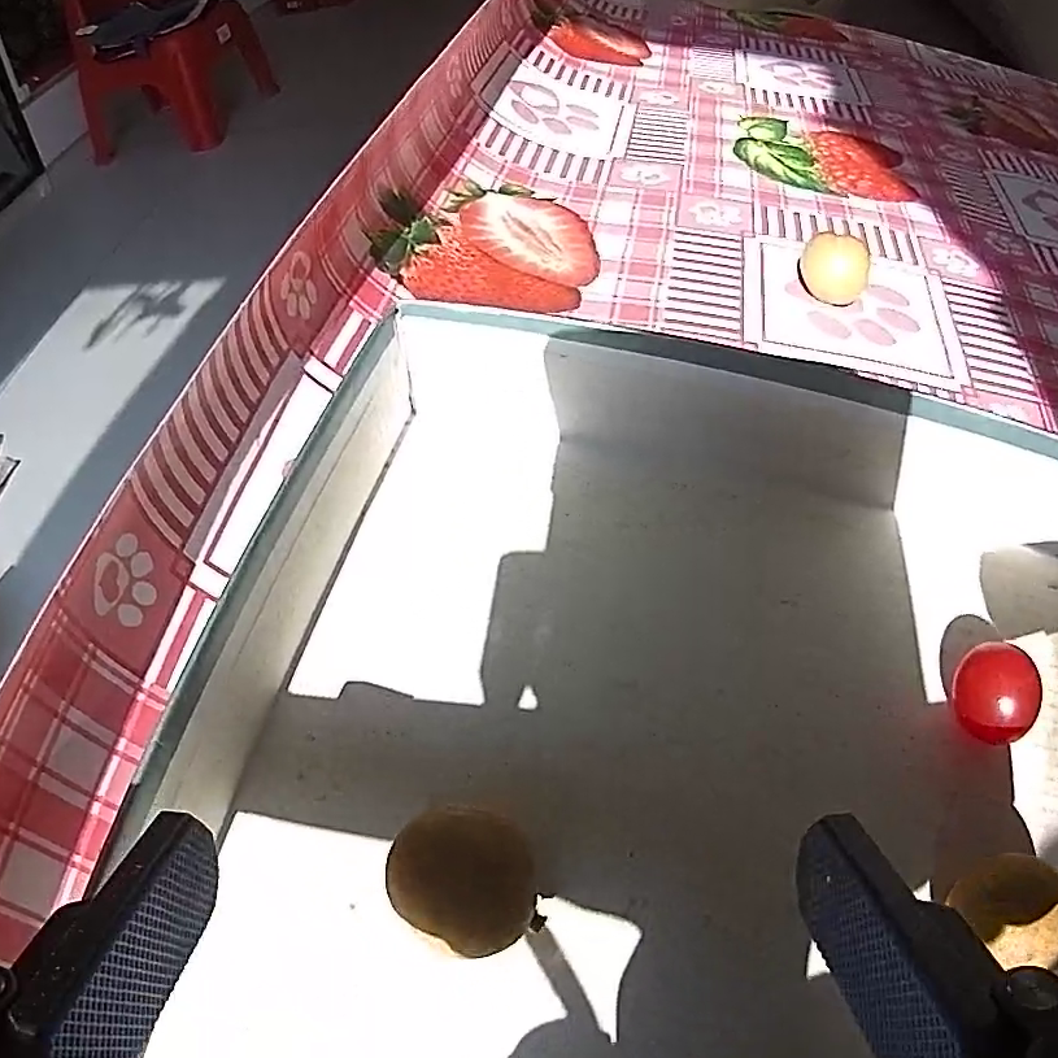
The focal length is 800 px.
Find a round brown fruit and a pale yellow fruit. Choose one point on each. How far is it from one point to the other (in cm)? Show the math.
Round brown fruit: at (457, 876), depth: about 12.3 cm
Pale yellow fruit: at (1013, 900), depth: about 11.3 cm
Gap across the image: about 9.7 cm
Depth gap = 12.3 - 11.3 = 1.0 cm
Total distance = sqrt(gap across the image^2 + depth gap^2) = sqrt(9.7^2 + 1.0^2) = 9.8 cm
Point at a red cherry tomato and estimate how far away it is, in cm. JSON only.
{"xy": [998, 688], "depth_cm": 14.1}
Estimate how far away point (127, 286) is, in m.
1.259
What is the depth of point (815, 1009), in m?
0.125
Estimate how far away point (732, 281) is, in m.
0.248
